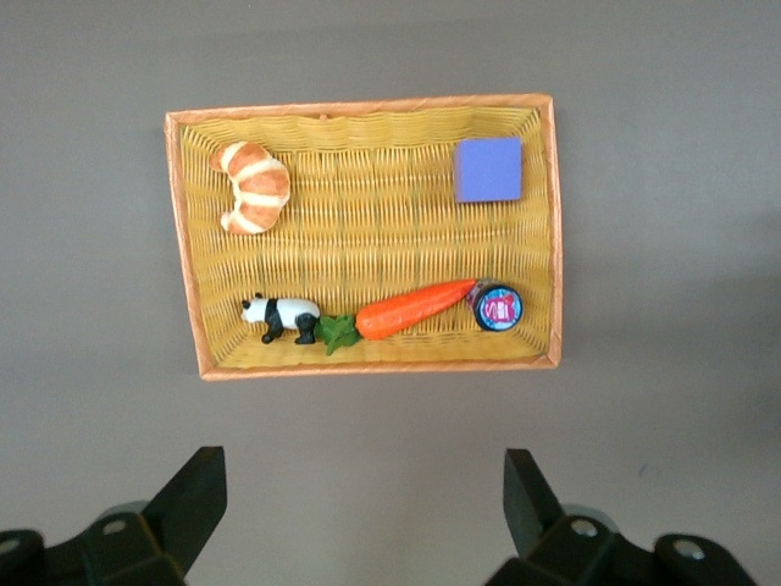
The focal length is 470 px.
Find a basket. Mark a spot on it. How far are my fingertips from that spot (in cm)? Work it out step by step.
Where the fingertips would meet: pixel (364, 477), depth: about 16.4 cm
Basket: pixel (372, 226), depth: about 54.7 cm
Ahead = object depth - fingertip depth = 54.7 - 16.4 = 38.3 cm
Right of the fingertips: about -1.5 cm
Down from the fingertips: about -14.5 cm
Straight-line distance = sqrt(ahead^2 + right^2 + down^2) = sqrt(38.3^2 + (-1.5)^2 + (-14.5)^2) = 41.0 cm
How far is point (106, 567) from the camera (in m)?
0.09
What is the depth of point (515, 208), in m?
0.53
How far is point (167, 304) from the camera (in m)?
0.56
